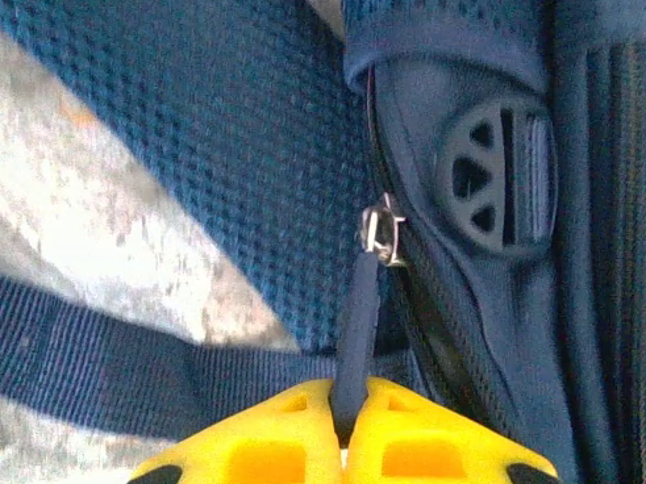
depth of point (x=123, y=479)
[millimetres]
About 130 mm.

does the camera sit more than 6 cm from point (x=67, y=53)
Yes.

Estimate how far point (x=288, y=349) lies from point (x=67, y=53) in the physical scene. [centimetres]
About 9.0 cm.

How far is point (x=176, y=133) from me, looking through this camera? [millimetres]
About 122 mm.

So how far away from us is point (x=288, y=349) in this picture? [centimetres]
About 14.0 cm.

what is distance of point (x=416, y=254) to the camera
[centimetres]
About 9.7 cm.

